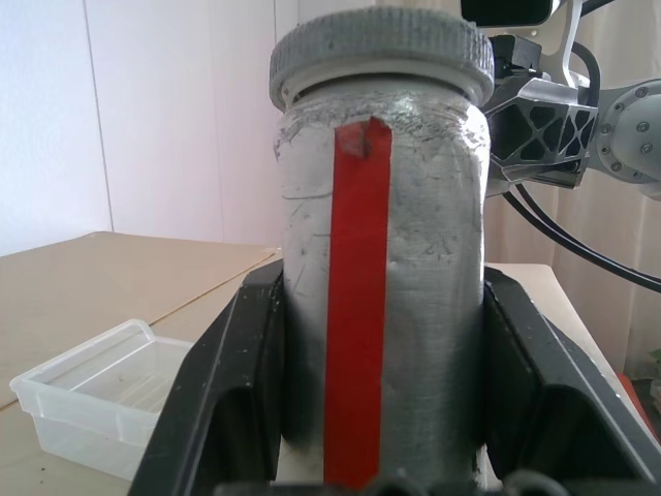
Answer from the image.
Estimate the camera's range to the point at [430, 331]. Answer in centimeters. Close to 6.6 centimeters.
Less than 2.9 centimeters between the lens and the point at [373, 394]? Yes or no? no
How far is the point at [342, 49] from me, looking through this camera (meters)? About 0.065 meters from the camera.
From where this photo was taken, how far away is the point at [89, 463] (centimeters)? I'd estimate 20.9 centimeters.
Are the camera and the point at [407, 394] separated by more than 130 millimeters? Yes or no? no
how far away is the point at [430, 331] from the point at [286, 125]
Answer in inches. Somewhere around 1.7 inches.
